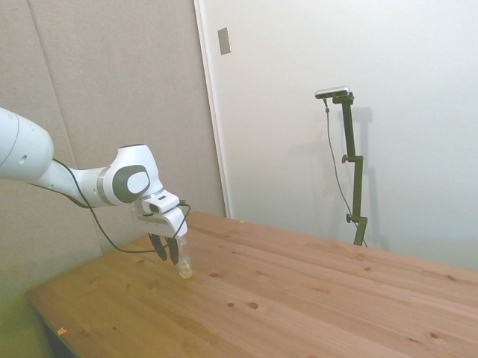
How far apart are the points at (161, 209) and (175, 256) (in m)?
0.167
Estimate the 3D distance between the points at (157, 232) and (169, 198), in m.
0.113
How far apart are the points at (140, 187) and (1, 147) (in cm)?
29.2
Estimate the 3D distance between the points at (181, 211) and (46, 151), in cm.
34.2
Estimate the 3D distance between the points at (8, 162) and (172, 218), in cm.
36.5
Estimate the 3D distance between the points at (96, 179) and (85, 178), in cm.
3.9
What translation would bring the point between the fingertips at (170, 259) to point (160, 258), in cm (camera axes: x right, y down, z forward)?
-3.1, -0.2, 1.0
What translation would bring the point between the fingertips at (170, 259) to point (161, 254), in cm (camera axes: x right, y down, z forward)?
-2.9, -1.2, 1.2
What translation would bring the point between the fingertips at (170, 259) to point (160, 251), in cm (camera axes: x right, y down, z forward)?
-3.2, -2.2, 0.8
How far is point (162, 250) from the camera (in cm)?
86.9
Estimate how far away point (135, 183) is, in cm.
68.3
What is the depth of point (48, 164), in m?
0.522
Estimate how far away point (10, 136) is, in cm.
44.7
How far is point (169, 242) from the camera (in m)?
0.801
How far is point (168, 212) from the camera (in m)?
0.745
